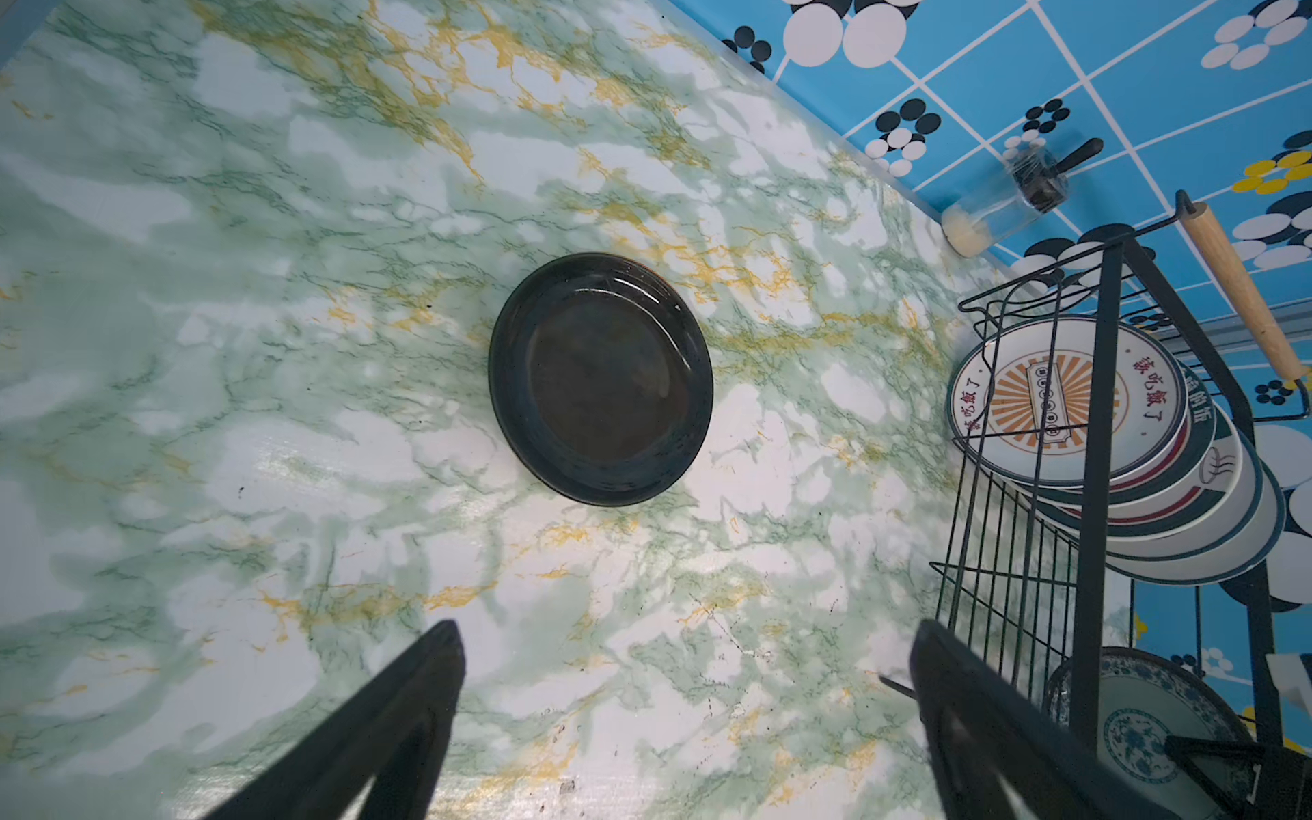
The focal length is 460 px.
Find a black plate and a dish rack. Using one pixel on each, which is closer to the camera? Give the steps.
Black plate: pixel (598, 360), depth ≈ 30.5 cm
Dish rack: pixel (1054, 616), depth ≈ 53.9 cm
Comparison: 30.5 < 53.9
Closer: black plate
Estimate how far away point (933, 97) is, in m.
0.472
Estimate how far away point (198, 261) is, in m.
0.233
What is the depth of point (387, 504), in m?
0.254
